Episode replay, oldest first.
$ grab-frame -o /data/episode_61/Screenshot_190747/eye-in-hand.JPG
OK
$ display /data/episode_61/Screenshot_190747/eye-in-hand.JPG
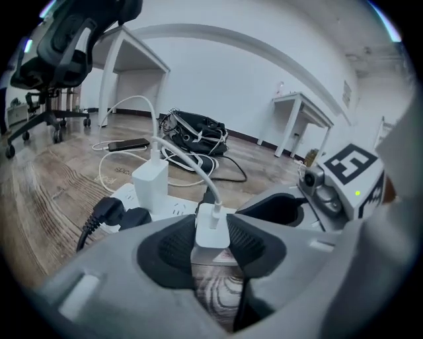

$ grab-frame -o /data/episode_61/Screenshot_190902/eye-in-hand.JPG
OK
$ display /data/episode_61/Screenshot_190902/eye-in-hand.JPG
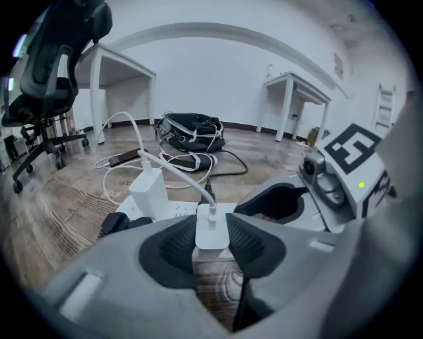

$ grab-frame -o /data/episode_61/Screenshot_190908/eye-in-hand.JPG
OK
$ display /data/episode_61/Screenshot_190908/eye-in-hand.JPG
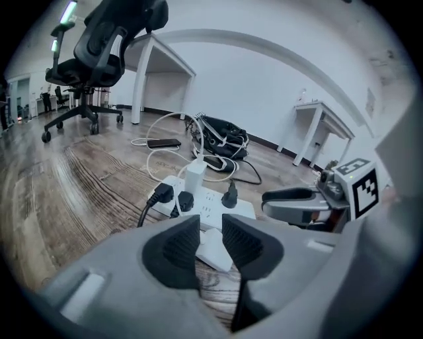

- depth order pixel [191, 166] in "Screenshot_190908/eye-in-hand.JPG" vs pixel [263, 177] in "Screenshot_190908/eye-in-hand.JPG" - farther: Pixel [263, 177] in "Screenshot_190908/eye-in-hand.JPG".
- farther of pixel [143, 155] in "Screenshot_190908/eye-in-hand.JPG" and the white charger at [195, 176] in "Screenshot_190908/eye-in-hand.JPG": Pixel [143, 155] in "Screenshot_190908/eye-in-hand.JPG".
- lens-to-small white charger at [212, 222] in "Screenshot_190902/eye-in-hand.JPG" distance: 89 mm.
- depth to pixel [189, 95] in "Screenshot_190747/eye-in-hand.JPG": 1218 mm.
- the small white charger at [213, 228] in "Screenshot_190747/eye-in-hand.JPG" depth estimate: 88 mm.
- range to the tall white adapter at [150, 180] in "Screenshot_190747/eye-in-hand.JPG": 98 mm.
